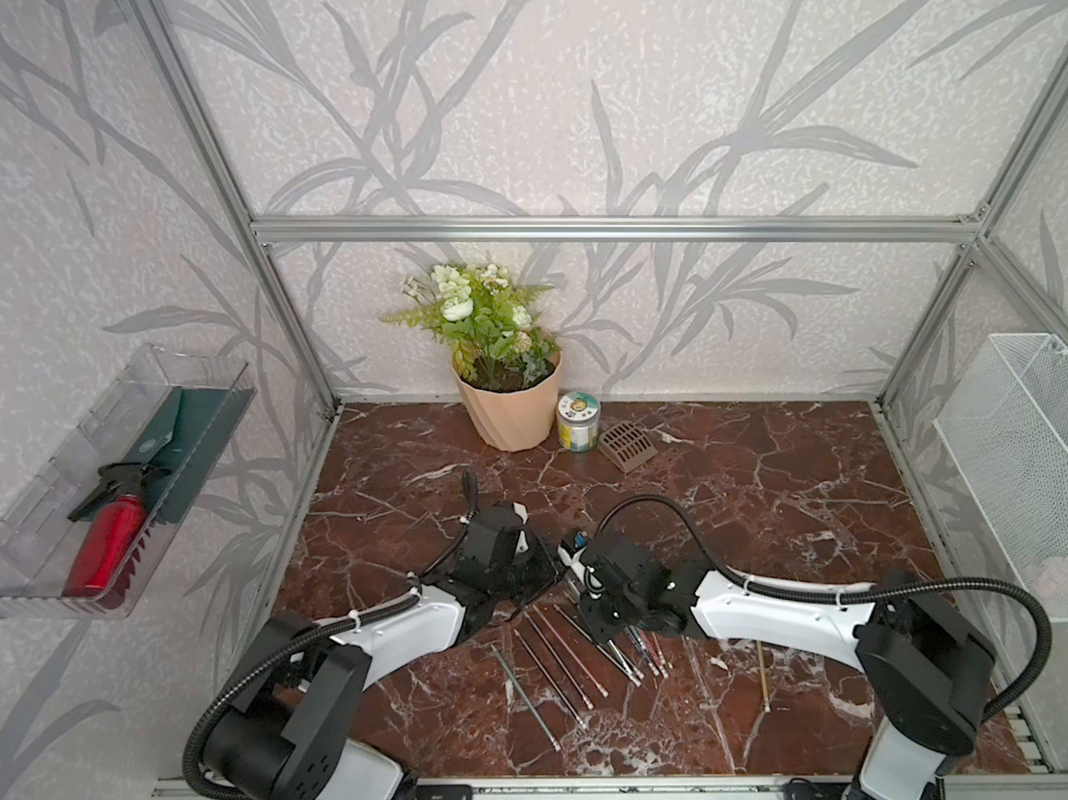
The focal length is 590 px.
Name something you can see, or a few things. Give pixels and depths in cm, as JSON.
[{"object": "blue striped pencil", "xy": [569, 677], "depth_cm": 86.5}, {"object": "dark blue pencil", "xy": [546, 676], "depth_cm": 86.6}, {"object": "red striped pencil", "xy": [571, 653], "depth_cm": 88.7}, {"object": "brown slotted plastic piece", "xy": [627, 446], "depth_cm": 112.4}, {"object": "yellow green tin can", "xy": [578, 413], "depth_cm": 109.2}, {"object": "terracotta pot with plant", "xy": [506, 368], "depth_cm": 105.9}]
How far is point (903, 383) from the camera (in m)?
1.203
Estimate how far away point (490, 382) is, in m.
1.089
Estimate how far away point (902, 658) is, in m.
0.454
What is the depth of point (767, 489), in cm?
108.8
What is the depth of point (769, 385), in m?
1.261
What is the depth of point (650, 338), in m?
1.167
